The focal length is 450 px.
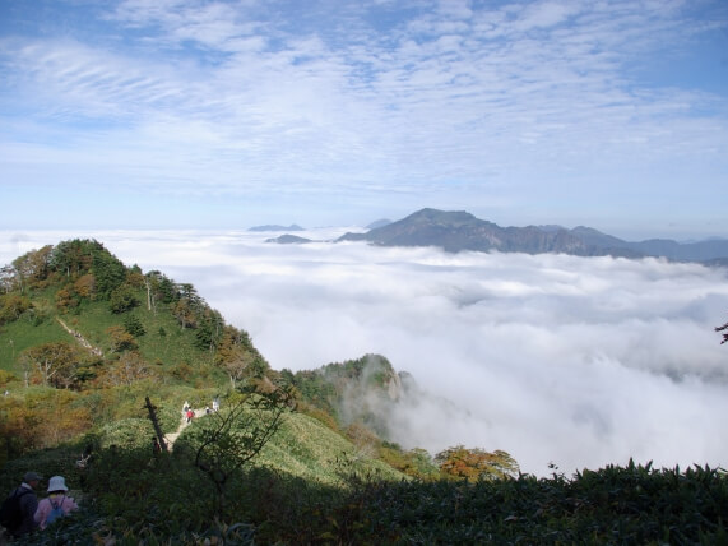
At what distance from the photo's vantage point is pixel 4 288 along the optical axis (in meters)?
58.7

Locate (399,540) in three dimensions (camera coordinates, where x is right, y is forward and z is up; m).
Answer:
(0.34, 4.31, -2.55)

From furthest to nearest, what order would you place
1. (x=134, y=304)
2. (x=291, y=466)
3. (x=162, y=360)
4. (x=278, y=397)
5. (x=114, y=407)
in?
1. (x=134, y=304)
2. (x=162, y=360)
3. (x=114, y=407)
4. (x=291, y=466)
5. (x=278, y=397)

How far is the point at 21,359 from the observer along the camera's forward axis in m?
41.4

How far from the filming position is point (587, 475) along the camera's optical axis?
534 centimetres

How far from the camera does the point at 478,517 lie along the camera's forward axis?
4926 millimetres

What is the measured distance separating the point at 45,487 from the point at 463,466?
20.0m

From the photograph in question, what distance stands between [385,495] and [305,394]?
6502 cm

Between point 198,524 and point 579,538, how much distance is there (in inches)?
141

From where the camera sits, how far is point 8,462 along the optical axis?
14.0 metres

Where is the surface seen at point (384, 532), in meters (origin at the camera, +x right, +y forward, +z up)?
(0.21, 4.67, -2.68)

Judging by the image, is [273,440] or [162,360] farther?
[162,360]

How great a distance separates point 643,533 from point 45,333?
58983 mm

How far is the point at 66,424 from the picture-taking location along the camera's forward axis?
20.5 meters

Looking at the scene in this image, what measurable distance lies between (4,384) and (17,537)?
120 feet

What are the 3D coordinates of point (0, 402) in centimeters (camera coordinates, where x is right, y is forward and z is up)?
(-2067, 2567, -737)

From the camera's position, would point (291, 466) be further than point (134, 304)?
No

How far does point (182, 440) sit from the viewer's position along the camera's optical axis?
1627 cm

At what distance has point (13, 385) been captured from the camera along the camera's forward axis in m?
33.5

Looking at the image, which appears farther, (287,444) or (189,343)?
(189,343)

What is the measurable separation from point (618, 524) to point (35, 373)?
47169mm

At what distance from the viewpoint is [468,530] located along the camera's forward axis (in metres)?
4.56

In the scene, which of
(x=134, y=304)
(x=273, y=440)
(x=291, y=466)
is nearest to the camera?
(x=291, y=466)
